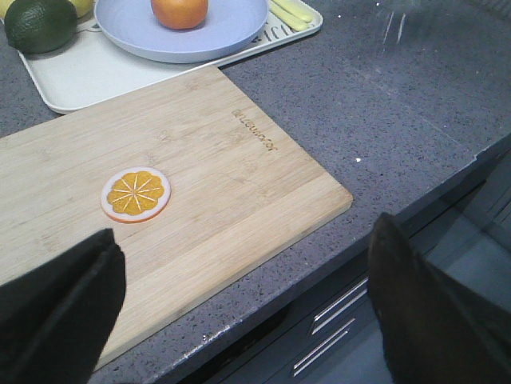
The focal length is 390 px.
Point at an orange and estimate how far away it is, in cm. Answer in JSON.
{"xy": [174, 14], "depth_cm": 49.3}
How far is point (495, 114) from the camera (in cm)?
43.6
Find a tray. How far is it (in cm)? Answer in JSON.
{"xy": [88, 72], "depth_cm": 46.6}
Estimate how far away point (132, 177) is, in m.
0.348
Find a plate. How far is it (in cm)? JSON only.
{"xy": [233, 22], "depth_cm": 55.0}
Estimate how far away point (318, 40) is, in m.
0.527
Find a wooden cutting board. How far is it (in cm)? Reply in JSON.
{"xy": [251, 194], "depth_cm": 34.7}
